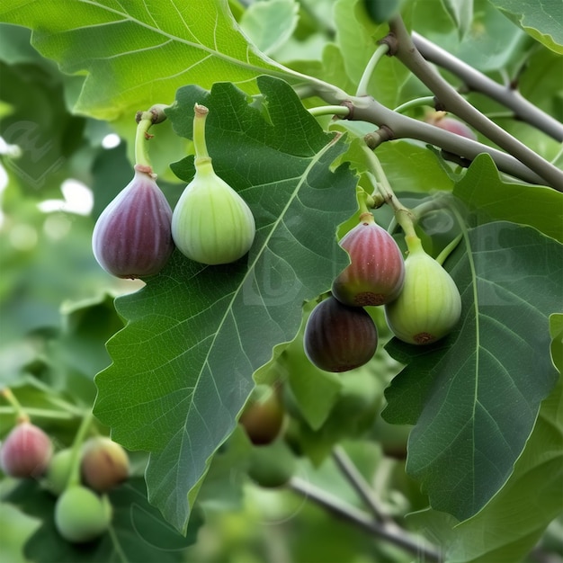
How far is the spot at pixel <112, 18> located from the dark red fig @ <135, 230>?
Answer: 5.5 inches
What's the distance from my viewpoint to the dark red fig @ <135, 230>?
Answer: 27.8 inches
How far away from the viewer does the cluster of figs @ <165, 228> sit?
Answer: 28.3 inches
I'd like the distance from the camera to the green fig @ <211, 210>.
Answer: 27.2 inches
